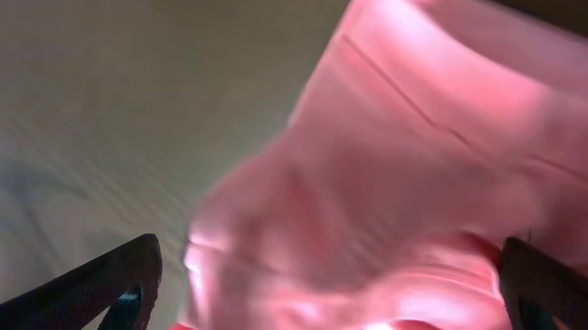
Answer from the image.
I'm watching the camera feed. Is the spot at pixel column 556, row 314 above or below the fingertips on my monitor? Below.
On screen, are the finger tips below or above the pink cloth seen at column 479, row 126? Below.
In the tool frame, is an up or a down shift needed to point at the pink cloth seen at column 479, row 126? Up.
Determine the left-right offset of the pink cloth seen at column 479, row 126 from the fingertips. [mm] Right by 54 millimeters.
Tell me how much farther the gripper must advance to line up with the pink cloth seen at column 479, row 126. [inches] 1.7 inches.
